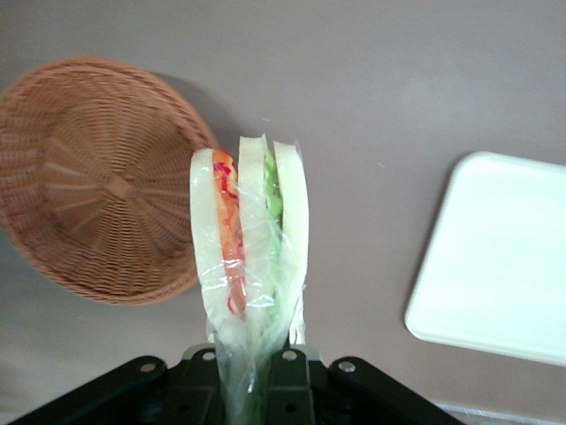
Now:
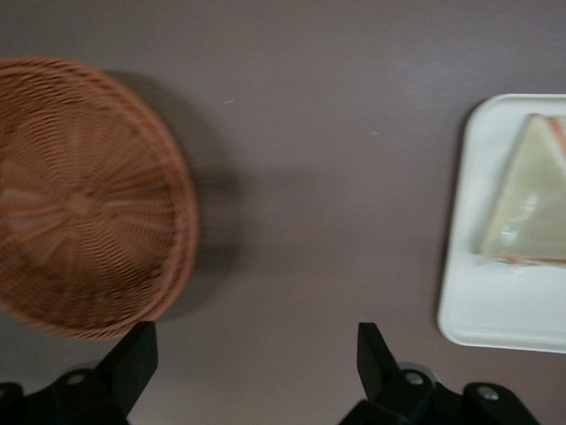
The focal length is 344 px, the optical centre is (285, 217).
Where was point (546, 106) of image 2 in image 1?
[513, 166]
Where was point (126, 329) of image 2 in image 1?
[149, 300]
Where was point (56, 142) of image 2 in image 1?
[104, 129]
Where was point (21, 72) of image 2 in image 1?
[93, 71]
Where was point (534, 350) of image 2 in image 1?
[471, 347]
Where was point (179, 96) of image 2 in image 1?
[223, 108]
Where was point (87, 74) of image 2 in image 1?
[153, 83]
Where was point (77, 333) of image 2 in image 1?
[104, 298]
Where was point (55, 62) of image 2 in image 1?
[125, 68]
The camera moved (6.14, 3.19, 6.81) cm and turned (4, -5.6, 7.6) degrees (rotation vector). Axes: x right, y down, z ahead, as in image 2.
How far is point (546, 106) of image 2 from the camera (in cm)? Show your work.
In image 1: (513, 166)
Lens distortion: small
With the camera's turn undone = (513, 166) rotated by (-4, 5.6, -7.6) degrees = (554, 154)
Parallax in y = 154 - 106 = 48 px
Pixels from centre = 154 - 217 = -63 px
Depth = (focal length * move down - pixels from centre * move ahead) / parallax = (344 * 3.19 - (-63) * 6.81) / 48 = (1097.36 - (-429.03)) / 48 = 1526.39 / 48 = 31.8 cm
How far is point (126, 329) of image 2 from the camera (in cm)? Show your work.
In image 1: (149, 300)
Lens distortion: small
With the camera's turn undone = (149, 300) rotated by (-4, 5.6, -7.6) degrees = (198, 338)
Parallax in x = 198 - 126 = 72 px
Pixels from centre = 198 - 285 = -87 px
Depth = (focal length * move right - pixels from centre * move ahead) / parallax = (344 * 6.14 - (-87) * 6.81) / 72 = (2112.16 - (-592.47)) / 72 = 2704.63 / 72 = 37.6 cm
